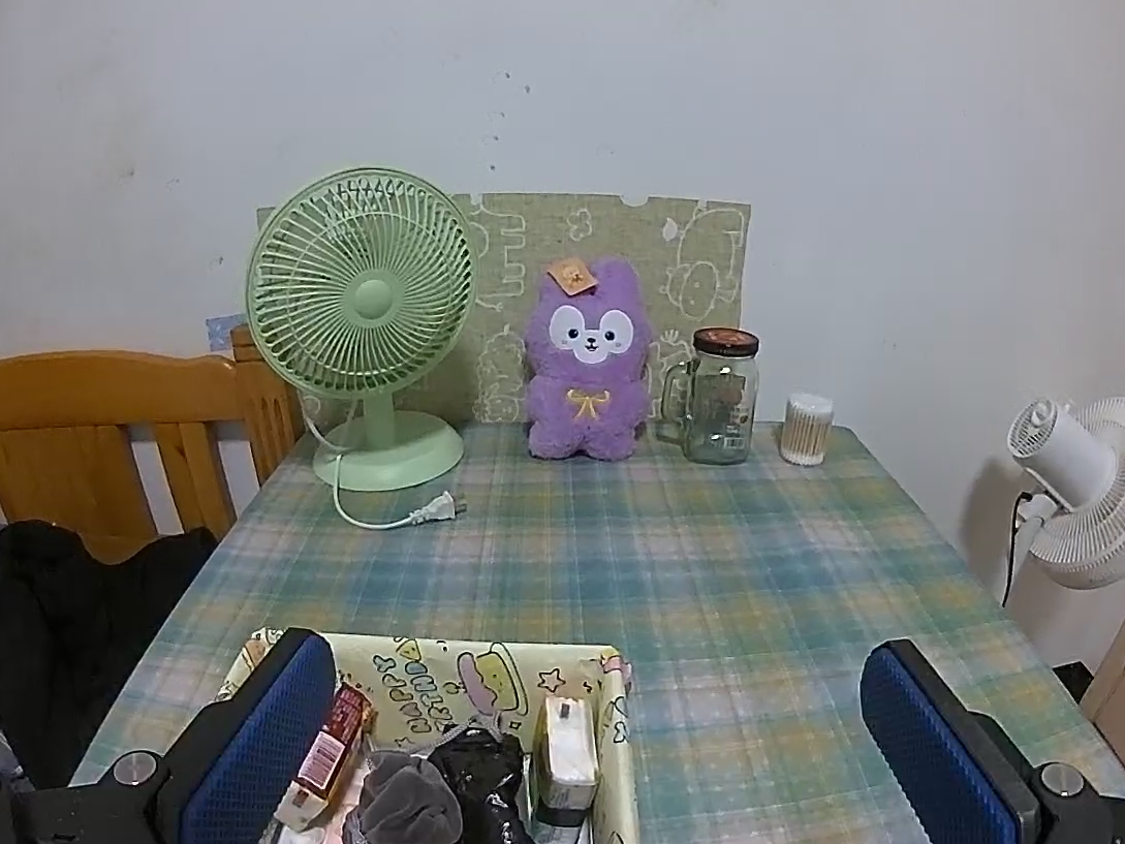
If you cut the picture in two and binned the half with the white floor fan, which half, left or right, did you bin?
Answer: Right.
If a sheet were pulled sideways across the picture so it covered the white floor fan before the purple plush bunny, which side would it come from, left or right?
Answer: Right.
